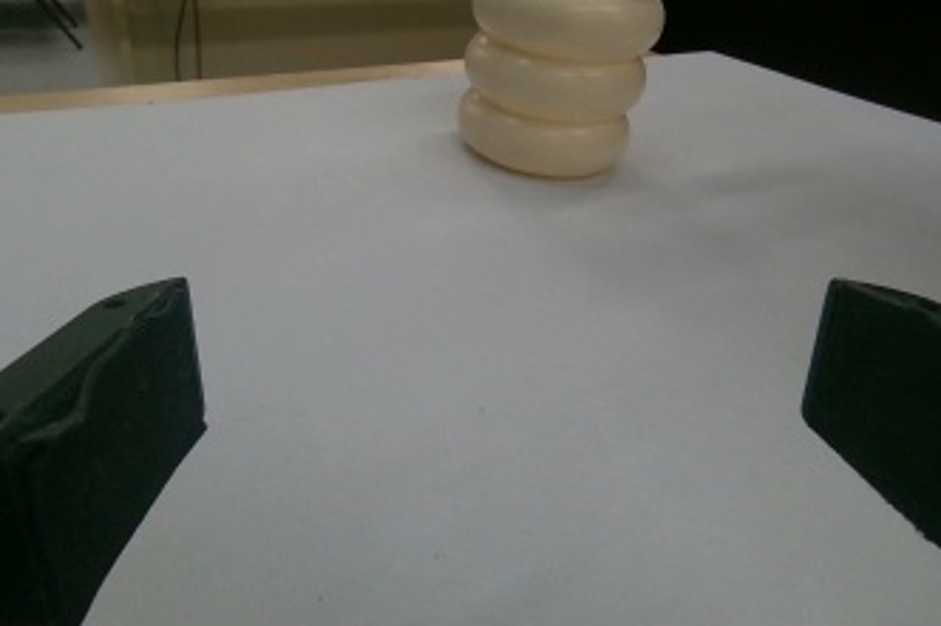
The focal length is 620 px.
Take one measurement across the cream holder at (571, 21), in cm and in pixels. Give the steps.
Real span ≈ 9.9 cm
Edge pixels: (465, 59), (644, 84)
Span in the image = √((644 - 465)² + (84 - 59)²) = 181 px
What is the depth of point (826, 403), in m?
0.093
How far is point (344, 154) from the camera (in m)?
0.351
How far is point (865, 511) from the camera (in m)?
0.180
